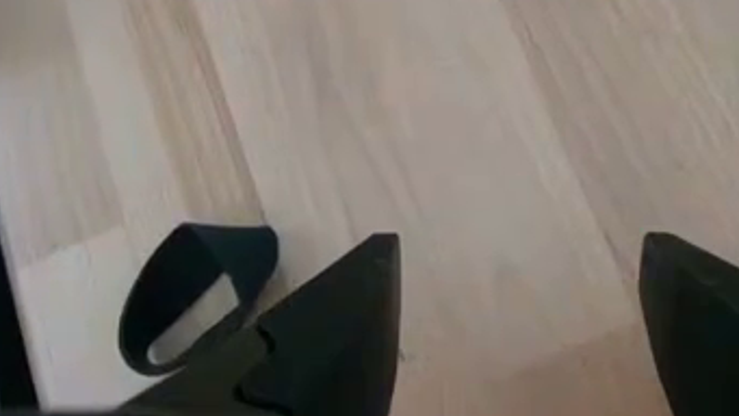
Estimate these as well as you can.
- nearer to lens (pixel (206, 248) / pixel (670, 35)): pixel (670, 35)
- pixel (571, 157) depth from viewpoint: 198 millimeters
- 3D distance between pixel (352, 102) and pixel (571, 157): 70 millimeters
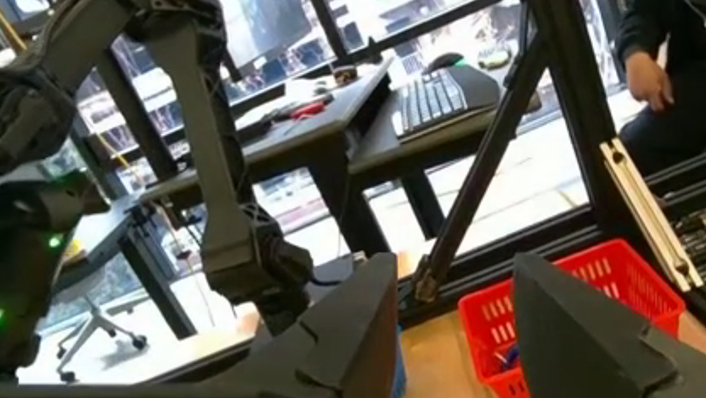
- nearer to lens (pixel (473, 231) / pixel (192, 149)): pixel (192, 149)
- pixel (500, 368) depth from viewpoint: 458 millimeters
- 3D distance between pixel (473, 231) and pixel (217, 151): 332 millimeters
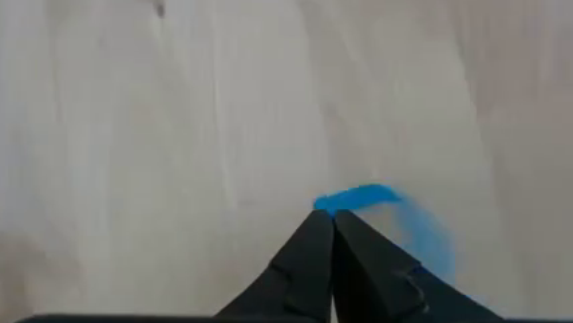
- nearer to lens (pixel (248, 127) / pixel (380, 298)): pixel (380, 298)
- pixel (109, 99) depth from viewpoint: 158 millimeters
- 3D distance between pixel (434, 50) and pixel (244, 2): 69 millimeters
